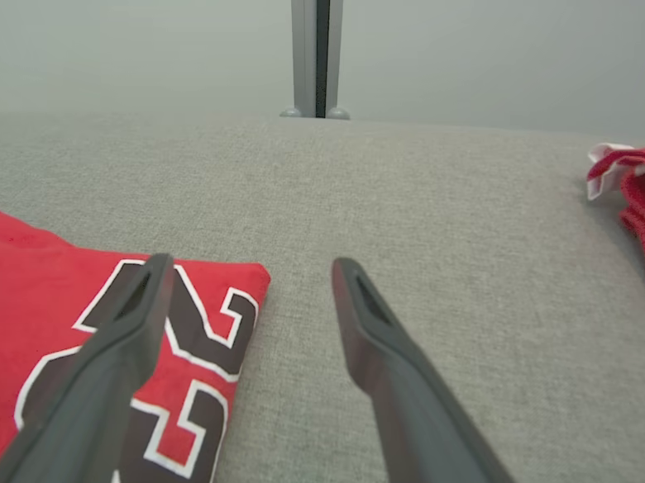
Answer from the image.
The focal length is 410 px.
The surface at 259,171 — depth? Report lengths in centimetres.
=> approx. 30.1 centimetres
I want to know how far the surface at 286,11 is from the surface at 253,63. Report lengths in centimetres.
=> approx. 9.3 centimetres
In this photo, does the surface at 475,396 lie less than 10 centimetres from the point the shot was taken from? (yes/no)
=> no
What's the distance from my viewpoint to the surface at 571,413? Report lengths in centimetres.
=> approx. 16.9 centimetres
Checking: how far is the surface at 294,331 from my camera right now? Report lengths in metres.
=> approx. 0.190 metres
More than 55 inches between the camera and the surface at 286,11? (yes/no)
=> no
